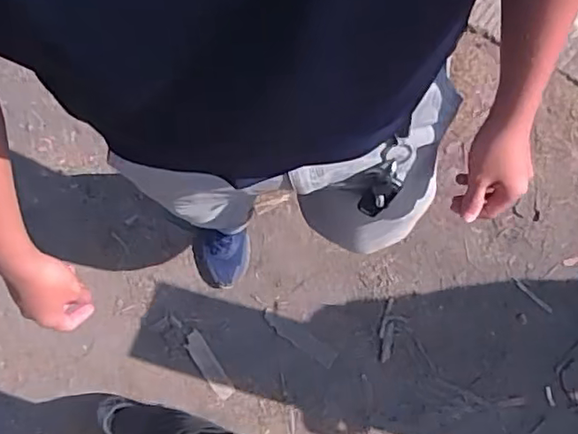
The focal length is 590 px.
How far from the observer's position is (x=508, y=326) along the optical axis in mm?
1435

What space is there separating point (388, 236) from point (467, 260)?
2.264 feet

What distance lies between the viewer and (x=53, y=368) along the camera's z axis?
1407 mm

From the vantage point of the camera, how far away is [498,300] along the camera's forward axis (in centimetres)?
144.5

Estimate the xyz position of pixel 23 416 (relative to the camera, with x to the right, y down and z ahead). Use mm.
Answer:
(-649, 490, 1432)

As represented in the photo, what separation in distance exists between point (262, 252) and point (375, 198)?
2.637ft

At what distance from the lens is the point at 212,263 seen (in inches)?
55.71

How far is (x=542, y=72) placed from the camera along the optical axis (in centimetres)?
53.3

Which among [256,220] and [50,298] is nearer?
[50,298]

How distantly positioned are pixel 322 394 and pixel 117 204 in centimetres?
69.2

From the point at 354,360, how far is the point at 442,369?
21.2 centimetres

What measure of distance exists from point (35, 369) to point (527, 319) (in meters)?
1.196

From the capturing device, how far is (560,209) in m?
1.476

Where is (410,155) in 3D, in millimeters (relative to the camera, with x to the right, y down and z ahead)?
(135, -68, 651)

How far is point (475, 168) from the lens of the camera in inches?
24.96

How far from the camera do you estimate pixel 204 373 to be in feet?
4.704

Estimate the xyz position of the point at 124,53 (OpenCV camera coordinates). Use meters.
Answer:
(-0.085, -0.084, 0.305)

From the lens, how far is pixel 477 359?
4.684 feet

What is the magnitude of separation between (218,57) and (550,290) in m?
1.350
